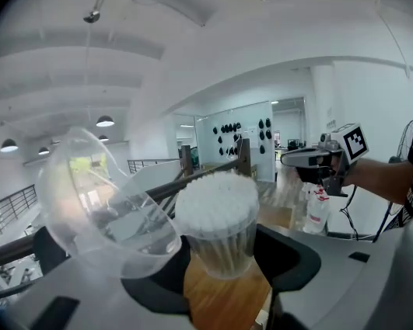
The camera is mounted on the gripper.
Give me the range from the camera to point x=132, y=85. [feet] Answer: 10.6
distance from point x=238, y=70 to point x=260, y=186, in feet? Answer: 9.2
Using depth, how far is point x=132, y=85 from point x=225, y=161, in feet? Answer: 13.7
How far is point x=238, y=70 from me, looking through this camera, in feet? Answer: 4.3
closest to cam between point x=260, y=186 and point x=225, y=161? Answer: point x=260, y=186
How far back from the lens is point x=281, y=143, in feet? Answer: 19.7
